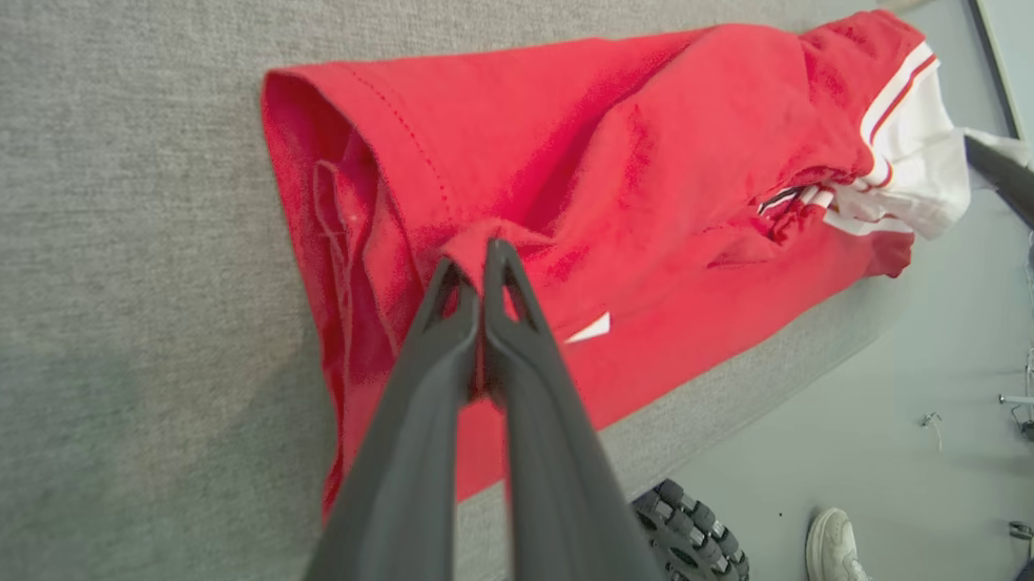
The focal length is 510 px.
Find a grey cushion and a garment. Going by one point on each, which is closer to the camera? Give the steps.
Grey cushion: at (62, 427), depth ~ 10.2 cm
Garment: at (711, 169), depth ~ 17.5 cm
Compare the depths: 10.2 < 17.5
Closer: grey cushion
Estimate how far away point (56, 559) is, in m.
0.101
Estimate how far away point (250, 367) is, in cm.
12.3
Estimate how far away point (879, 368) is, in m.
1.204
